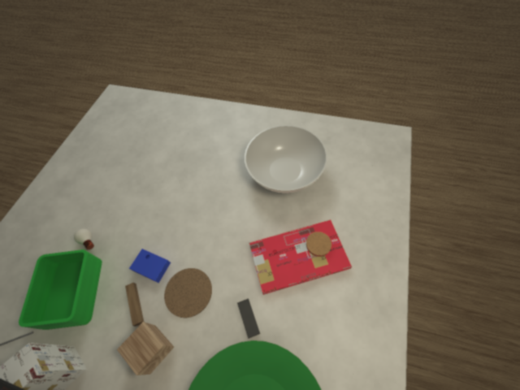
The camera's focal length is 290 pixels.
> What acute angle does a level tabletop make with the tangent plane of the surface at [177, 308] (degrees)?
0
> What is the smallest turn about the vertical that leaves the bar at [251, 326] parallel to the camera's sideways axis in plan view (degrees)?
70
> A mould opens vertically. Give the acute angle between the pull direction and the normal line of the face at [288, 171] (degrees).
0
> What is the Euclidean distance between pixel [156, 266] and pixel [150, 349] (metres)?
0.163
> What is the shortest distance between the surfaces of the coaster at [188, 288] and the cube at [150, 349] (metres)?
0.035
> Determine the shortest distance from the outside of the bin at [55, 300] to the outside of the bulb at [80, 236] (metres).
0.016
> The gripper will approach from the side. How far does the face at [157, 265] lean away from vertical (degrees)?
90
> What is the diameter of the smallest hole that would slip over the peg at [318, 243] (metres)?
0.052
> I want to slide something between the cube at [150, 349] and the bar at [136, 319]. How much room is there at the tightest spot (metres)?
0.021
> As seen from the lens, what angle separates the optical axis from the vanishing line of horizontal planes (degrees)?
59
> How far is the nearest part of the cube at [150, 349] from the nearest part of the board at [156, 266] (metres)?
0.081
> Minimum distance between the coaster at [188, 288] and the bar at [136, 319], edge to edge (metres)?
0.048
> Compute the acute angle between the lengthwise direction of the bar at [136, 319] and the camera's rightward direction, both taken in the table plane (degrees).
66
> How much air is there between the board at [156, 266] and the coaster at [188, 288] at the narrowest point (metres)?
0.019
